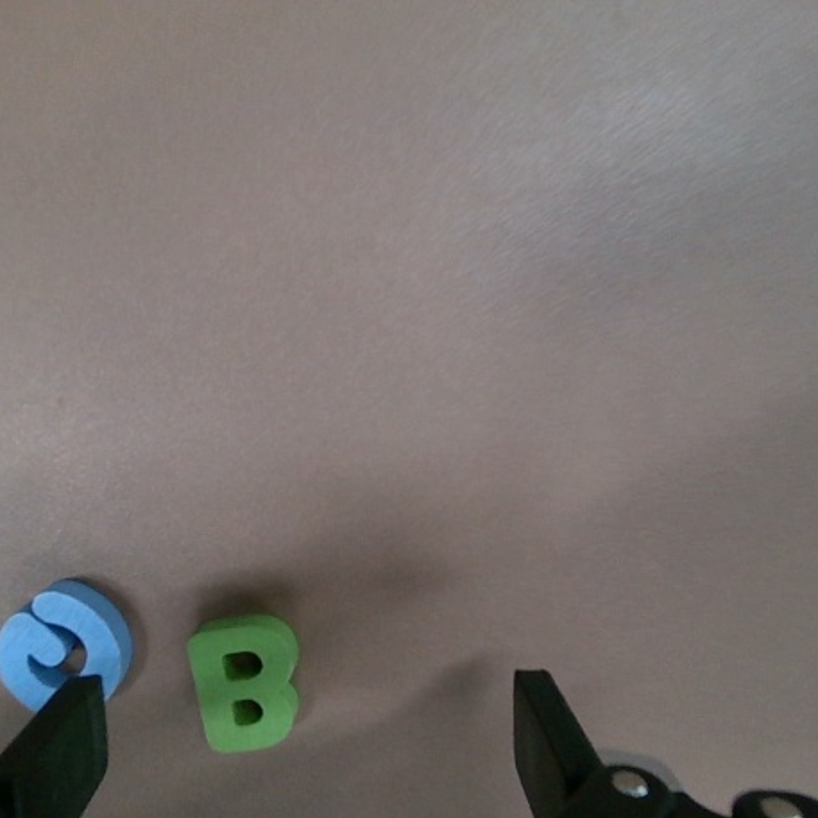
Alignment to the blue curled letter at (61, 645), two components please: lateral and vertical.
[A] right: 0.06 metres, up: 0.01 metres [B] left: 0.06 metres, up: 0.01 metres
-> [B]
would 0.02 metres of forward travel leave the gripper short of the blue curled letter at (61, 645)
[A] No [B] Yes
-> [A]
